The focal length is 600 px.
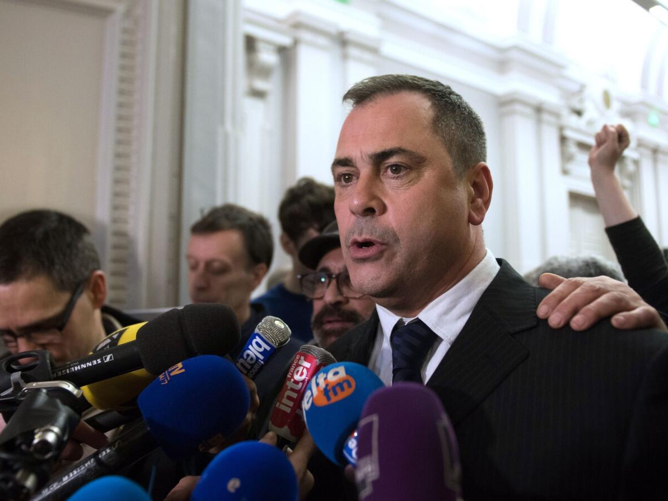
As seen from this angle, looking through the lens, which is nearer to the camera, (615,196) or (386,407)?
(386,407)

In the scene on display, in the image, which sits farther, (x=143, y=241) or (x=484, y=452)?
(x=143, y=241)

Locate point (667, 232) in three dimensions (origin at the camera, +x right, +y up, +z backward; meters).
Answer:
(5.42, 0.30, -9.75)

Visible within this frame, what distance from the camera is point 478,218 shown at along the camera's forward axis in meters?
1.29

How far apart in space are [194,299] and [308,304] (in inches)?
19.6

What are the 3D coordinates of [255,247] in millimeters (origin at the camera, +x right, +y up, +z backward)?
(-327, 14, -2482)

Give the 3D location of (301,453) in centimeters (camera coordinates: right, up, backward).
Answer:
(-5, -32, -95)

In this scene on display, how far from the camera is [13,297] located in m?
1.74

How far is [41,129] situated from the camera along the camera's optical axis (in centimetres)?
260

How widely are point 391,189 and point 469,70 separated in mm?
6728

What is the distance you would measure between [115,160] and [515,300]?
214 centimetres

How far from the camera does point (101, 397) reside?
1066 mm

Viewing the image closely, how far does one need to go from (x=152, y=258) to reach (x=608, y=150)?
1.96 meters

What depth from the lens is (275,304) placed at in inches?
103

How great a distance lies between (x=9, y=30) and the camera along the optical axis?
2.58m

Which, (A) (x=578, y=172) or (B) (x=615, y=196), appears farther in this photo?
(A) (x=578, y=172)

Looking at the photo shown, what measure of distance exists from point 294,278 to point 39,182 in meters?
1.17

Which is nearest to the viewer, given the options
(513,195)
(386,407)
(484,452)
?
(386,407)

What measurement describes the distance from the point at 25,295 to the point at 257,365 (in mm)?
1016

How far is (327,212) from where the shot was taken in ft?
8.26

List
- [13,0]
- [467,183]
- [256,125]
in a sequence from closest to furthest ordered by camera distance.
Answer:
[467,183] < [13,0] < [256,125]

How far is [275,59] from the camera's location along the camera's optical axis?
5.07 metres

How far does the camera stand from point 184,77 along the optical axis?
2922 millimetres
